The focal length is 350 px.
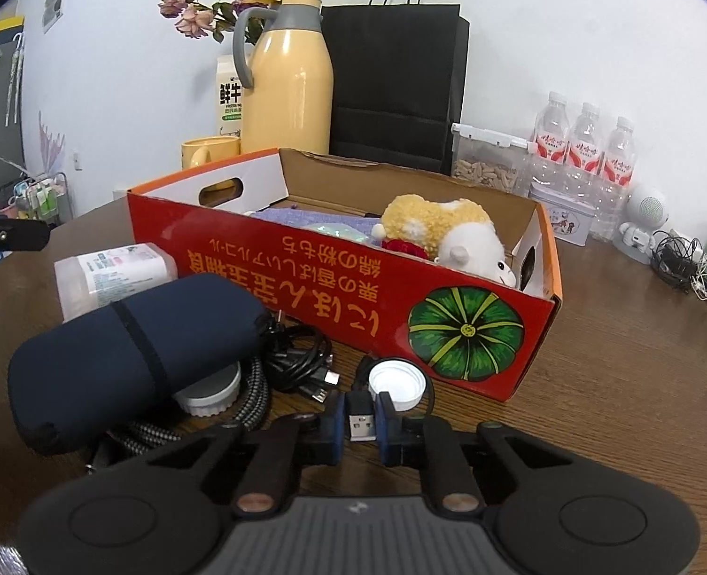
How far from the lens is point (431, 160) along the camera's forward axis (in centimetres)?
51.5

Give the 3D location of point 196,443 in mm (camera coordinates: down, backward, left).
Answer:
(37, -73, 39)

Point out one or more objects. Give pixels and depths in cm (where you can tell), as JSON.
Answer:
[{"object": "red cardboard box", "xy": [339, 279], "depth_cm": 18.8}, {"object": "black USB plug", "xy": [361, 412], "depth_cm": 11.6}, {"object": "dark blue pouch", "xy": [123, 340], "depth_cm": 12.6}, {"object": "coiled black cable", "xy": [302, 359]}, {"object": "wipes pack", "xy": [114, 273], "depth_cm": 18.0}, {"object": "white bottle cap", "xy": [397, 384]}]

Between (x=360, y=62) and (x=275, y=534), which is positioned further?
(x=360, y=62)

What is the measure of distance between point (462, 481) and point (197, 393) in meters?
0.133

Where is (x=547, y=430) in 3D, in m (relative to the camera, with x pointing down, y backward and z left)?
(0.078, -0.162, -0.109)

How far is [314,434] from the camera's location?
0.091 m

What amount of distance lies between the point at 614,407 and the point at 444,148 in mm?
440

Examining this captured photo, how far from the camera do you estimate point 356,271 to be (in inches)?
7.13

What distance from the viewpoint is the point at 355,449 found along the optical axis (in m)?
0.150

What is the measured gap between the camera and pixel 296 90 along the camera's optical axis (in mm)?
432

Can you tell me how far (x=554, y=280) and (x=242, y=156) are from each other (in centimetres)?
35.0

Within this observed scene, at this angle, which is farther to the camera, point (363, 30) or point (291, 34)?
point (363, 30)

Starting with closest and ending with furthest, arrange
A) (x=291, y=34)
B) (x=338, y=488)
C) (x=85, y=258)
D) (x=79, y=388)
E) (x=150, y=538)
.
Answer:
(x=150, y=538) < (x=79, y=388) < (x=338, y=488) < (x=85, y=258) < (x=291, y=34)

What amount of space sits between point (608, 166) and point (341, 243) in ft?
1.729

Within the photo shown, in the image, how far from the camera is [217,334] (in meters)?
0.150

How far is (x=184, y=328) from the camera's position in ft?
0.469

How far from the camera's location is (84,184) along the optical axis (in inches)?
48.26
